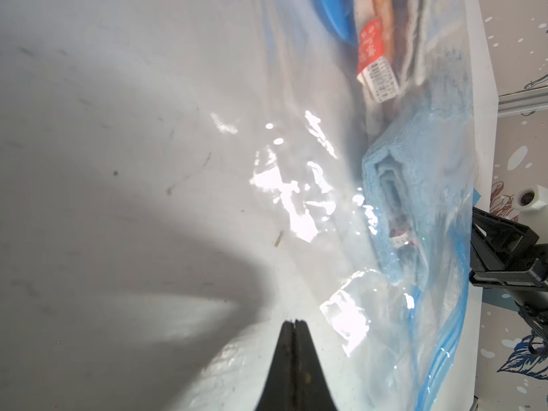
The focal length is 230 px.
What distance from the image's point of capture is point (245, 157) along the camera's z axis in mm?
94

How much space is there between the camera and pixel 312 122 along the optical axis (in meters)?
0.11

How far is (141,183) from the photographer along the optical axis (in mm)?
73

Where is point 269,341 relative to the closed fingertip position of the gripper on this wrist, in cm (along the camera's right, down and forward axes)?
(-1.0, 1.1, 1.4)

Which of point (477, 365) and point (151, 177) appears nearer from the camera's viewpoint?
point (151, 177)

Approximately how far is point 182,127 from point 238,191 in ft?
0.10

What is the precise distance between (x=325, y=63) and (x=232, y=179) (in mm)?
72

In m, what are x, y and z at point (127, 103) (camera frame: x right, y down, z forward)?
(-0.042, -0.027, 0.069)

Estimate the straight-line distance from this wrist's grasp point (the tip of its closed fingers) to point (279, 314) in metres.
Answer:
0.02

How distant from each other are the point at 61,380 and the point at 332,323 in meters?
0.12

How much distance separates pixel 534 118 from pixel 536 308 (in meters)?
0.59

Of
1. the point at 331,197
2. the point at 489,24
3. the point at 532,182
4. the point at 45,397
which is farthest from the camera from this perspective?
the point at 532,182

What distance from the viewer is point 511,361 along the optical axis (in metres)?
0.50

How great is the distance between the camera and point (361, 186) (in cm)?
13.1

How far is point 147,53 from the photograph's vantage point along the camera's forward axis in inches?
2.80

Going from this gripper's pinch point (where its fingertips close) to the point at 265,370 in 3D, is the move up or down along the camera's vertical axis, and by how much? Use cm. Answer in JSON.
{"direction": "down", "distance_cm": 2.3}

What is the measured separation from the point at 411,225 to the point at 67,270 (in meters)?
0.17

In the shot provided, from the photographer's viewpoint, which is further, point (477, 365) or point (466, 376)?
point (477, 365)

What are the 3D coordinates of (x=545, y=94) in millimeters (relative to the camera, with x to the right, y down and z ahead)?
(698, -267, 529)

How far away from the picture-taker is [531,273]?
0.716 ft

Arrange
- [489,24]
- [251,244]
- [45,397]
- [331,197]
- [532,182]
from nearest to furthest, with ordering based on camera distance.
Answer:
[45,397], [251,244], [331,197], [489,24], [532,182]

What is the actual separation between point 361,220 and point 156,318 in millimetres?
109

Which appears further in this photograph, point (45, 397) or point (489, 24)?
point (489, 24)

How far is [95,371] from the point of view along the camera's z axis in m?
0.07

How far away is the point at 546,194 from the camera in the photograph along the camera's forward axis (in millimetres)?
271

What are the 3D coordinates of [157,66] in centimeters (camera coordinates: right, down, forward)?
(-3.5, -4.0, 7.3)

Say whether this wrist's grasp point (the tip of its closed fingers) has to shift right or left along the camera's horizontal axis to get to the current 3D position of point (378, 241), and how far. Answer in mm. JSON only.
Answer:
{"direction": "right", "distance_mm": 59}
